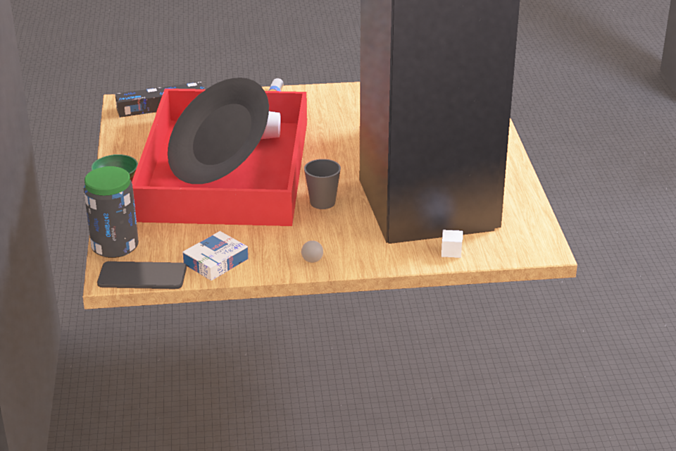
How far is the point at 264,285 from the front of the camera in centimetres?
223.0

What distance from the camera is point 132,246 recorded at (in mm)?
2299

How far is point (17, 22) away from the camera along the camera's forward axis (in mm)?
4721

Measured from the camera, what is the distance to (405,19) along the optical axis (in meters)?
2.091

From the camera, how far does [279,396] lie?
297.3 cm

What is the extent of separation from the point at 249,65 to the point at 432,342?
5.349ft

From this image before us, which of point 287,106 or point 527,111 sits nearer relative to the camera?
point 287,106

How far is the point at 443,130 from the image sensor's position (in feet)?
7.294

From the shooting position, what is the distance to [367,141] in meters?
2.399

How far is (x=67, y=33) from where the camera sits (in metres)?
4.643

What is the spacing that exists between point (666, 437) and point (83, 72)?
7.981 ft

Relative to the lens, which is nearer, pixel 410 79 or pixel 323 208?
pixel 410 79

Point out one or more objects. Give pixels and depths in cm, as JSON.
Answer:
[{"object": "box", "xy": [215, 255], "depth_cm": 225.2}, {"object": "jar", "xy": [110, 211], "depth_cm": 223.6}]

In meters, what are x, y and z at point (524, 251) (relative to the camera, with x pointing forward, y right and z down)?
(2.312, 0.340, 0.047)

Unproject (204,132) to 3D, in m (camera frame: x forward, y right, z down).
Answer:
(2.507, -0.263, -0.182)

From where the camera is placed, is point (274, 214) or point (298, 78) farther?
point (298, 78)

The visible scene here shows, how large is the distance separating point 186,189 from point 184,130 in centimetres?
22.0

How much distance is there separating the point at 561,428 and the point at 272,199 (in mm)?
964
